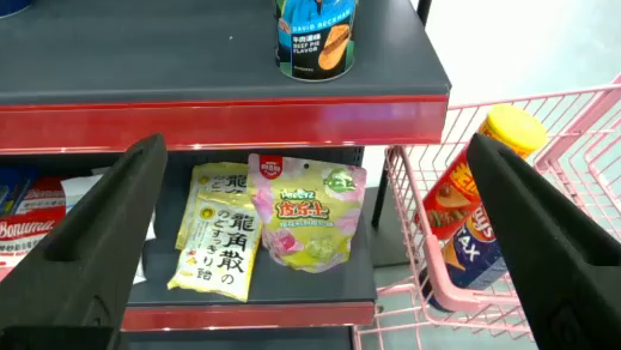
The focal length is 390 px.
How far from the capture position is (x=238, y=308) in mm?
615

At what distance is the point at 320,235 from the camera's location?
0.596 metres

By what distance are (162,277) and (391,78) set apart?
505 millimetres

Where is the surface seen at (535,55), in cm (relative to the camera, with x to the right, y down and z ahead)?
(116.6, -62.2, 212.2)

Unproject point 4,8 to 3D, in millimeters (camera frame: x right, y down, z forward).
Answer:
(-315, -170, 380)

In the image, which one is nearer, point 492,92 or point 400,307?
point 400,307

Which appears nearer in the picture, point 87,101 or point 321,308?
point 87,101

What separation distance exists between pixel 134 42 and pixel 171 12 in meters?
0.063

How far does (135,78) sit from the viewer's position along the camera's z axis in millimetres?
312

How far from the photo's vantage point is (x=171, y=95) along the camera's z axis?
299 millimetres

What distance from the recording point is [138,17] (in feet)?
1.274

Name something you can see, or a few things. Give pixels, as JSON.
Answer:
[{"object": "cart", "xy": [609, 186]}]

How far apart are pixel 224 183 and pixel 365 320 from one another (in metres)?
0.339

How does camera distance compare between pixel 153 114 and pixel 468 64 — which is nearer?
pixel 153 114

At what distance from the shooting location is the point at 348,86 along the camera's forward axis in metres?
0.305

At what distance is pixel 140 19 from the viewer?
38.4cm

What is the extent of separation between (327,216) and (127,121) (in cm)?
33.2

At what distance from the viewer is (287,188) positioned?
0.563m
